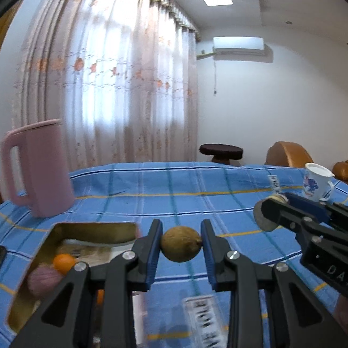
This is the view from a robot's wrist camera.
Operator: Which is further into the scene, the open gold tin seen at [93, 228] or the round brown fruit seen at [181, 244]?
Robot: open gold tin
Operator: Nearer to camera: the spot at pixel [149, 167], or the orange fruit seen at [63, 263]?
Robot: orange fruit seen at [63, 263]
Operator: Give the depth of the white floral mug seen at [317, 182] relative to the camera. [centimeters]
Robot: 33.3
